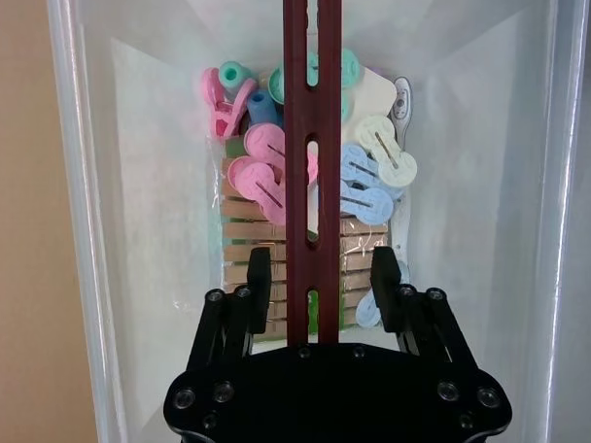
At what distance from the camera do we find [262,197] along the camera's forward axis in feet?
0.83

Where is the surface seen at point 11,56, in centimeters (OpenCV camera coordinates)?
(-24.8, -14.4, 33.1)

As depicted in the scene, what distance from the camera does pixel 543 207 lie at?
152 millimetres

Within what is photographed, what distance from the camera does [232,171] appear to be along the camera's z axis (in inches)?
10.37

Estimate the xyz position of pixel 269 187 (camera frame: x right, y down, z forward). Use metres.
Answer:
(-0.017, -0.022, 0.250)

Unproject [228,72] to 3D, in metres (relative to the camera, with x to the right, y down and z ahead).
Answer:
(-0.045, -0.101, 0.259)

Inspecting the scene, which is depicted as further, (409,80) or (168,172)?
(409,80)

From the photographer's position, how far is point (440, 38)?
0.22 meters

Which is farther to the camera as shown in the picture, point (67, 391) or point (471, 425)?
point (67, 391)

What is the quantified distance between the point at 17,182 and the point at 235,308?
31.7cm

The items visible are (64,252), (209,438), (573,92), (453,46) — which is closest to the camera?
(209,438)

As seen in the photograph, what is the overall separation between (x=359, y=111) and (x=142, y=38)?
14.2cm

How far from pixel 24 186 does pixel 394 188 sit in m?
0.33

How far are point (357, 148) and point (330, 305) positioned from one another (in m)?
0.14

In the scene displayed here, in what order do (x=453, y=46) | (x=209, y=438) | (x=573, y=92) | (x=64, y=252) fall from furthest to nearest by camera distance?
(x=64, y=252) > (x=453, y=46) > (x=573, y=92) > (x=209, y=438)

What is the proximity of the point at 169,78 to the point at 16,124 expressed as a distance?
0.22m

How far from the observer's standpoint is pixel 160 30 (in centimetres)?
19.4

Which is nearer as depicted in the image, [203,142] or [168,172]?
[168,172]

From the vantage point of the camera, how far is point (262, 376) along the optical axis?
11.5cm

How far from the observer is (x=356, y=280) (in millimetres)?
292

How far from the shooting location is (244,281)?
267 mm

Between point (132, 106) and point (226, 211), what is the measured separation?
105 millimetres

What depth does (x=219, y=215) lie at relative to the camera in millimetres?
279
